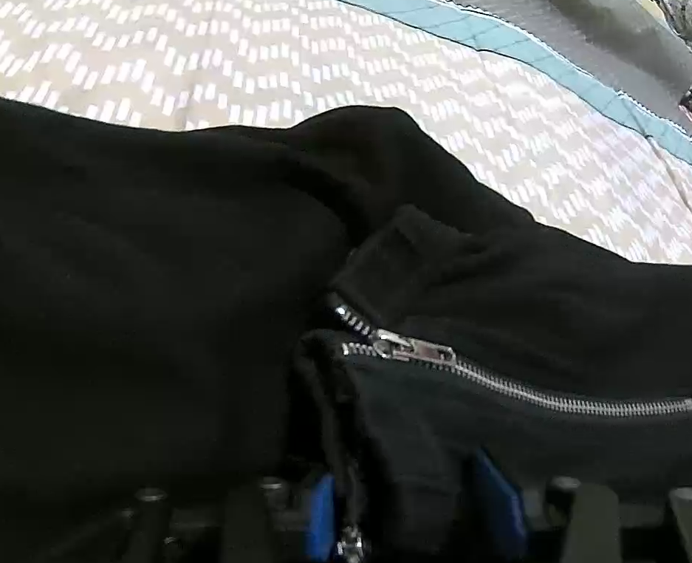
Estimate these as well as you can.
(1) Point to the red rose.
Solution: Not in the image.
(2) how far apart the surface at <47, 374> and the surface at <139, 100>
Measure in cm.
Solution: 14.4
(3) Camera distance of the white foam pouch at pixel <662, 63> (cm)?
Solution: No white foam pouch visible.
